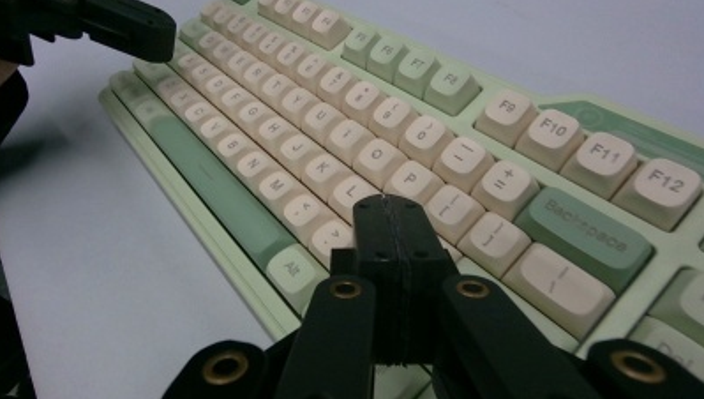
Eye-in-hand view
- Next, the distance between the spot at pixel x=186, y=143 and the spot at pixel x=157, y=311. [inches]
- Approx. 3.2 in.
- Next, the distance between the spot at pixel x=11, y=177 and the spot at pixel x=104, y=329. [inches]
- Approx. 6.3 in.
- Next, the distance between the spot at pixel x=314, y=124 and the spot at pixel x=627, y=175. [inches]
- Approx. 4.8 in.
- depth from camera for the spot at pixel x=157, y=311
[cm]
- Approx. 17.6 cm.
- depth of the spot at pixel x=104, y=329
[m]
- Approx. 0.176 m.
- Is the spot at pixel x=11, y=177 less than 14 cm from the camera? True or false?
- False.
